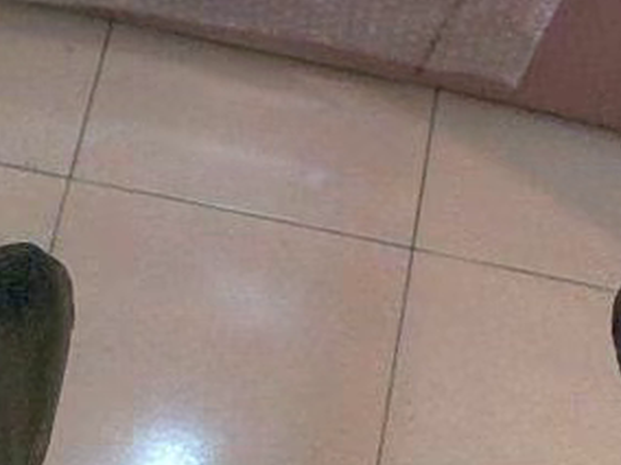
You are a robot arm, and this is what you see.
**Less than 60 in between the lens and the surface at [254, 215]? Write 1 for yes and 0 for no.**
1

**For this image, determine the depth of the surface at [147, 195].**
29.0 in.

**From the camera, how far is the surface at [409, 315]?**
29.1 in.

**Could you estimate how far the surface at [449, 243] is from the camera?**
30.0 in.

